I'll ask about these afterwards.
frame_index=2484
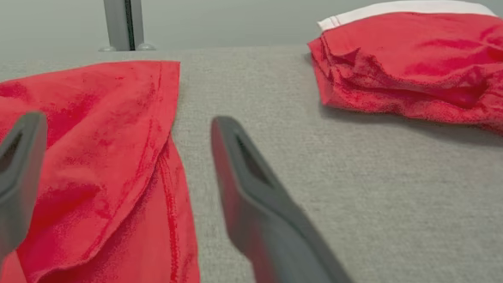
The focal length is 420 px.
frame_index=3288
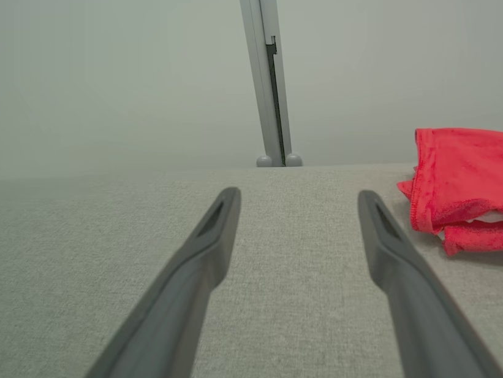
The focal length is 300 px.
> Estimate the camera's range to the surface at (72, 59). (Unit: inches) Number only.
28.6
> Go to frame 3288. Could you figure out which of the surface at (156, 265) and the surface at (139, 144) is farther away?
surface at (139, 144)
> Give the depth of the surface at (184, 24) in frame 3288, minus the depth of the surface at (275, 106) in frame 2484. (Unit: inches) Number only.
11.1
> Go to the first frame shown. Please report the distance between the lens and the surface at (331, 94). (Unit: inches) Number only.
12.8
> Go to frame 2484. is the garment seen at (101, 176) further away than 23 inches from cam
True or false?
False
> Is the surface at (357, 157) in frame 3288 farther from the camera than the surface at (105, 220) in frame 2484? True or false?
True
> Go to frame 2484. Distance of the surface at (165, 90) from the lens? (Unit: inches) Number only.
13.2
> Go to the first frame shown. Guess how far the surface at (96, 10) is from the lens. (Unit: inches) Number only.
26.8
